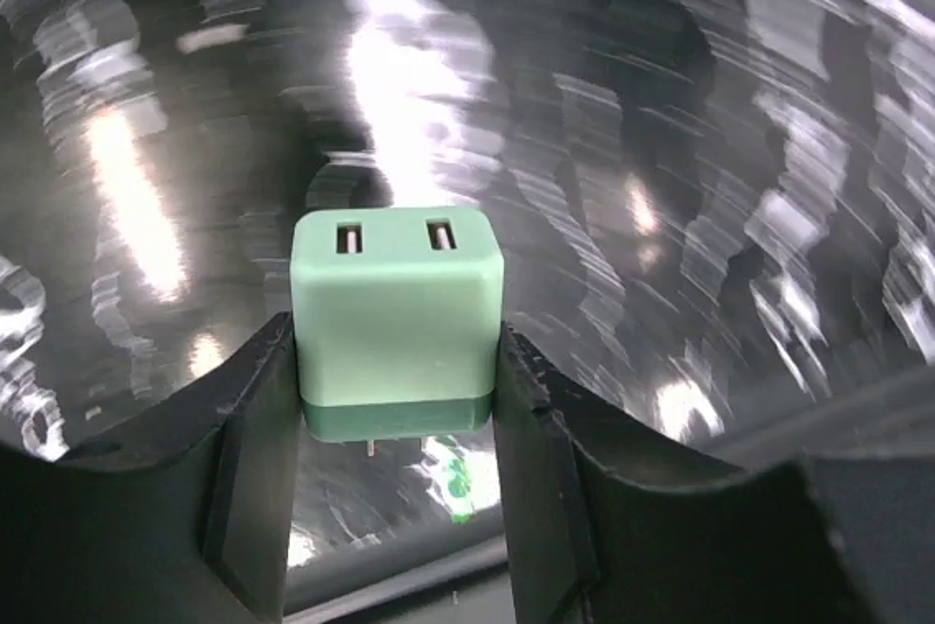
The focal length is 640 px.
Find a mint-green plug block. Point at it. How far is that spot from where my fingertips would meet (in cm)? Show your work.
Where the fingertips would meet: at (402, 338), depth ≈ 14.9 cm
Mint-green plug block: at (395, 318), depth ≈ 12.0 cm
Forward = object depth - fingertip depth = 12.0 - 14.9 = -2.9 cm
Right of the fingertips ≈ -0.1 cm
Down from the fingertips ≈ -0.7 cm
Total distance = √(forward² + right² + down²) = √((-2.9)² + (-0.1)² + (-0.7)²) = 3.0 cm
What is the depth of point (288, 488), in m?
0.122
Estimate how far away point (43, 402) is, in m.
0.217
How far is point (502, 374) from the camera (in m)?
0.126
